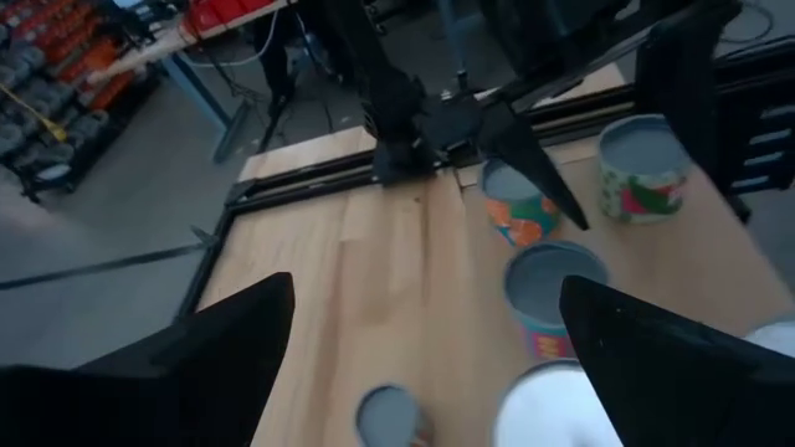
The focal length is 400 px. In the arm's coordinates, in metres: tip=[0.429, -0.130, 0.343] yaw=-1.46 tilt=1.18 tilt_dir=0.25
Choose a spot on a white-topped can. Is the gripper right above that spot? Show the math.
White-topped can: at (560, 404)
Going straight down, the gripper lands at: (499, 427)
Offset right in the picture: about 0.028 m
Offset up in the picture: about 0.006 m
Picture right, in the arm's axes = (cos(yaw), sin(yaw)) = (cos(-1.46), sin(-1.46)) = (0.111, -0.994)
Picture up, in the arm's axes = (-sin(yaw), cos(yaw)) = (0.994, 0.111)
Move = offset right * picture right + offset up * picture up = 0.028 * (0.111, -0.994) + 0.006 * (0.994, 0.111) = (0.009, -0.027) m
Target = tip + move = (0.429, -0.130) + (0.009, -0.027) = (0.438, -0.157) m
Distance to move = sqrt(0.009^2 + (-0.027)^2) = 0.028 m
Lined up (within 0.02 m)? 0.028 >= 0.02, so no
